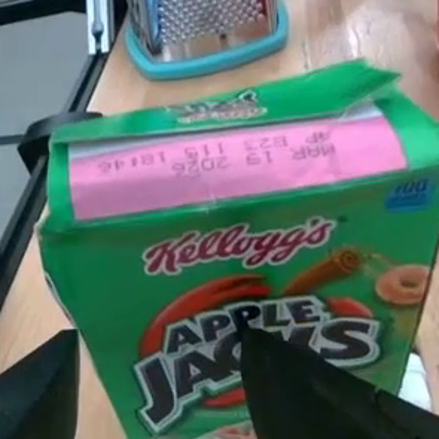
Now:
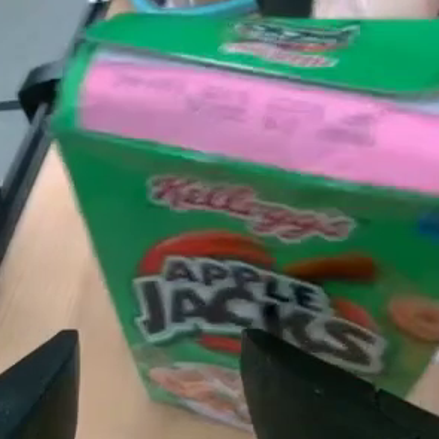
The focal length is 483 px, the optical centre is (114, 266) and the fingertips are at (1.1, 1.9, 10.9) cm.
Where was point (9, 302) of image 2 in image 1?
[1, 363]
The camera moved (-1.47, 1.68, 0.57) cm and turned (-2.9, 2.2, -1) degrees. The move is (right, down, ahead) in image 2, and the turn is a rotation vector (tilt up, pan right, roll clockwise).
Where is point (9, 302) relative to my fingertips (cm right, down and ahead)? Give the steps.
In image 1: (1, 363)
Lens distortion: small
Corrected for the turn = (1, 363) rotated by (2.9, -2.2, 1) degrees = (-19, 336)
Disparity in y = 336 - 302 = 34 px
Pixels from centre = 336 - 266 = 70 px
Depth = (focal length * move down - pixels from centre * move ahead) / disparity = (483 * 1.68 - 70 * 0.57) / 34 = (811.44 - 39.9) / 34 = 771.54 / 34 = 22.7 cm
Right of the camera = (x - centre x) * depth / focal length = (9 - 114) * 22.7 / 483 = -4.9 cm
Down from the camera = (y - centre y) * depth / focal length = (302 - 266) * 22.7 / 483 = 1.7 cm
Offset = (right, down, depth) - fingertips = (-4.9, 1.7, 22.7) - (1.1, 1.9, 10.9) = (-6.0, -0.2, 11.8) cm
If I closed now, would that point be between the fingertips? no
